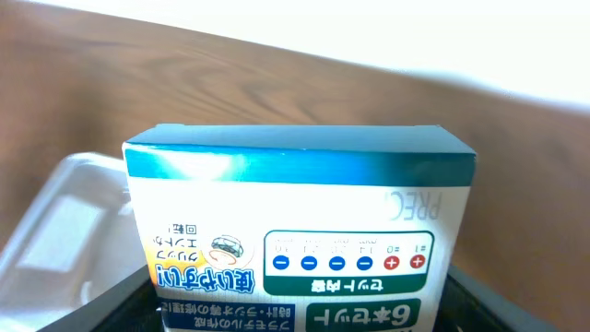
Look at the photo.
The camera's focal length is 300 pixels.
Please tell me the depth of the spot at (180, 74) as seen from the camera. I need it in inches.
Approximately 20.2 in.
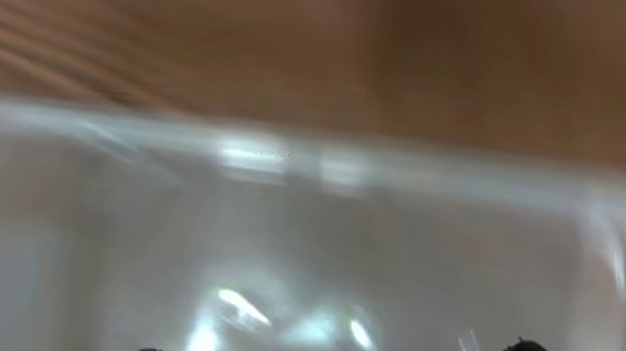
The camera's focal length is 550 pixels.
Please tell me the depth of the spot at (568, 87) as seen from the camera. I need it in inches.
Approximately 11.4 in.
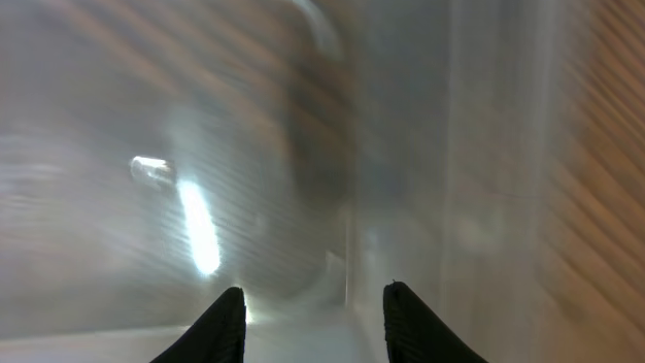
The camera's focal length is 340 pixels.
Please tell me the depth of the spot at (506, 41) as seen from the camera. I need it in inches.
Approximately 5.6 in.
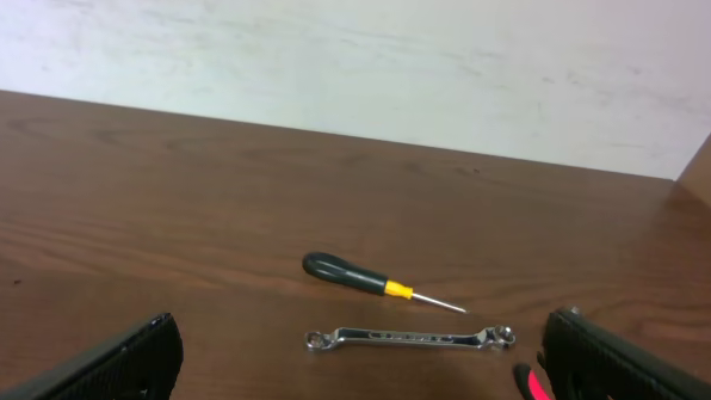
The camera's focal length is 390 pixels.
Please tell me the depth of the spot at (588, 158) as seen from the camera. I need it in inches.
Approximately 24.4 in.
